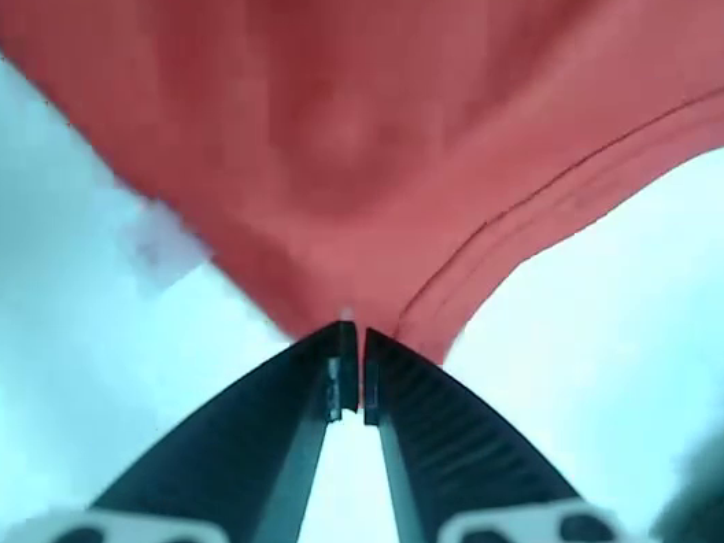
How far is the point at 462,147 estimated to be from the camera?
0.144m

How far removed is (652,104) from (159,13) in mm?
114

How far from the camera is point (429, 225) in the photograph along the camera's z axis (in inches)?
6.13

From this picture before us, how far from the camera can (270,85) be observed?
14.4cm

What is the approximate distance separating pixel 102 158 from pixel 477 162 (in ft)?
0.311

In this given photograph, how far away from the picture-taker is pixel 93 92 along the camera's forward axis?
14.9 centimetres

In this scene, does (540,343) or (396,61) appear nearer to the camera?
(396,61)

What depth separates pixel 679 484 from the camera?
0.655 feet

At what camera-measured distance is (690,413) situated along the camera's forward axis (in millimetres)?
186

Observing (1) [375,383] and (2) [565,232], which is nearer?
(1) [375,383]

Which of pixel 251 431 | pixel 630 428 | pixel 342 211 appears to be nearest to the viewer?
pixel 251 431

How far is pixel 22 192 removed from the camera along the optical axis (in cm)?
16.8

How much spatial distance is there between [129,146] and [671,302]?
14.8 cm

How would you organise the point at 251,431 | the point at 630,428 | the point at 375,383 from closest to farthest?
the point at 251,431 → the point at 375,383 → the point at 630,428

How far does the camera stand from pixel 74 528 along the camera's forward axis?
7.6cm

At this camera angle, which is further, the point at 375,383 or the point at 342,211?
the point at 342,211

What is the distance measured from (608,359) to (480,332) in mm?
39

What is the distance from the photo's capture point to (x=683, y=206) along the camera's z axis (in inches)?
6.07

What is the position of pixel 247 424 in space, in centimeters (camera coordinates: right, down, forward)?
(-1.9, 2.5, 10.3)

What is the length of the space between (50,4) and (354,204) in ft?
0.269

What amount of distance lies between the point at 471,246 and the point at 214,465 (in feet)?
0.293

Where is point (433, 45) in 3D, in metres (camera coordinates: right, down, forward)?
(0.016, -0.051, 0.138)

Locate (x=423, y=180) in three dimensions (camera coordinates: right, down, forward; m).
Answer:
(0.015, -0.022, 0.149)
